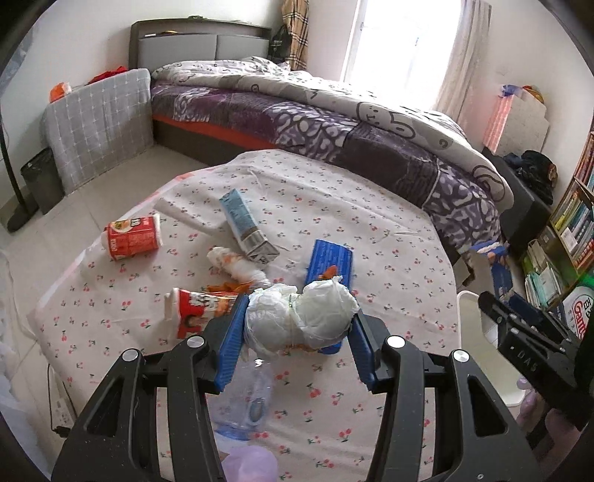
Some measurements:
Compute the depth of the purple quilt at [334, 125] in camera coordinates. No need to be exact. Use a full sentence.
The purple quilt at [334, 125] sits 599 millimetres from the camera.
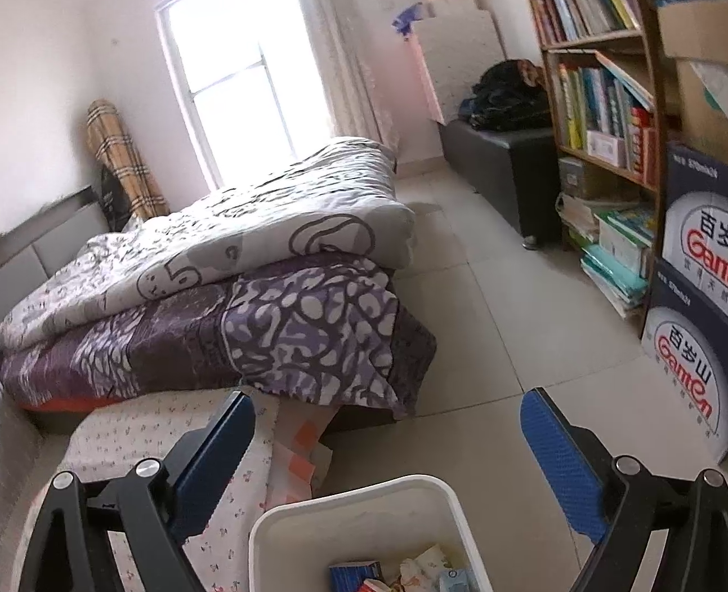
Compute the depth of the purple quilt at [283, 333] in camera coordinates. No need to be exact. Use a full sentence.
The purple quilt at [283, 333] sits 515 millimetres from the camera.
